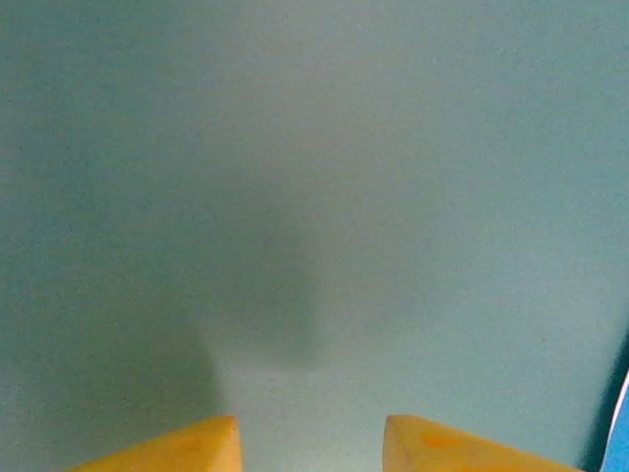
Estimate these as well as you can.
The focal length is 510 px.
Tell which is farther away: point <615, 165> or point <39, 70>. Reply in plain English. Point <615, 165>, by depth.
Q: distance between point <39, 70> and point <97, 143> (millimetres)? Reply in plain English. Close to 12 mm.
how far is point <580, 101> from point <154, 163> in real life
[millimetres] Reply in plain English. Around 95 mm.
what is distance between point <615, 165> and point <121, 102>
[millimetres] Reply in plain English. Somewhere around 118 mm.
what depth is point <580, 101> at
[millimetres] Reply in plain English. About 117 mm.
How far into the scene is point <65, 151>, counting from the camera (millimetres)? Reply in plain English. The camera is 75 mm from point <65, 151>.
